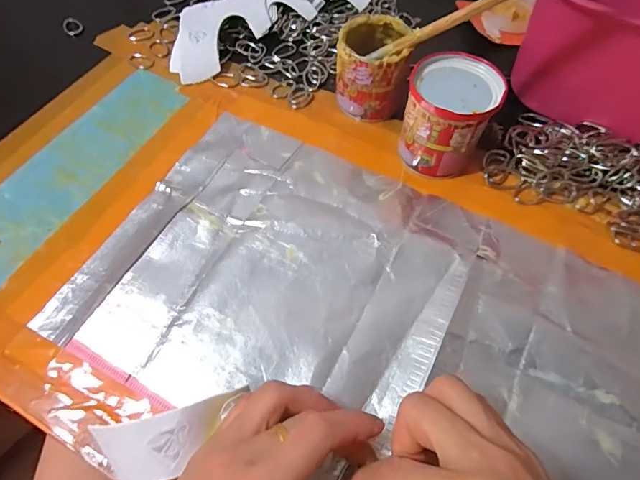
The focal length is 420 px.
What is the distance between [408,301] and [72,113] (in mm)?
350

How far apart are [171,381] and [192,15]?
354 millimetres

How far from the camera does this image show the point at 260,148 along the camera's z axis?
373 mm

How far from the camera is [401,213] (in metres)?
0.342

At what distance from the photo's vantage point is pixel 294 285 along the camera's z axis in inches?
12.25

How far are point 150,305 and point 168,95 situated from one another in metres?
0.218

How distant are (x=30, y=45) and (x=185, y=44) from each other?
11.02 inches

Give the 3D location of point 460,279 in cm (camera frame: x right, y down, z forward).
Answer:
(10.4, 2.8, 31.7)

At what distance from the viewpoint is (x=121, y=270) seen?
12.22 inches

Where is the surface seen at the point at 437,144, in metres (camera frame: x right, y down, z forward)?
(0.092, -0.075, 0.325)

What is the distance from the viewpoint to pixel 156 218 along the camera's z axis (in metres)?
0.333

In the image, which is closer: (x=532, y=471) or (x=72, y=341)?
(x=532, y=471)

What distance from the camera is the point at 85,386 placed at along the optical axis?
28.1 cm

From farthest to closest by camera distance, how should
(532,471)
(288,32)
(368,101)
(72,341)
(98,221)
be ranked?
(288,32)
(368,101)
(98,221)
(72,341)
(532,471)

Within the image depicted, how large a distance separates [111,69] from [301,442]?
1.312 feet

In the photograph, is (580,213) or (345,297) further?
(580,213)

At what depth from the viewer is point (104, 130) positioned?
384mm

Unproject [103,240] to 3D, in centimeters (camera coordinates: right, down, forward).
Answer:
(-16.9, 0.0, 32.8)

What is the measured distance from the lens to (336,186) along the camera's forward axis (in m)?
0.354

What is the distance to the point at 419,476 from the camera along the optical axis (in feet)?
0.671

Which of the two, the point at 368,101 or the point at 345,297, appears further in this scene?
the point at 368,101

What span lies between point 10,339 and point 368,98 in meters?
0.330

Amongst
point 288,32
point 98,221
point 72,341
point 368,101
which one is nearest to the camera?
point 72,341
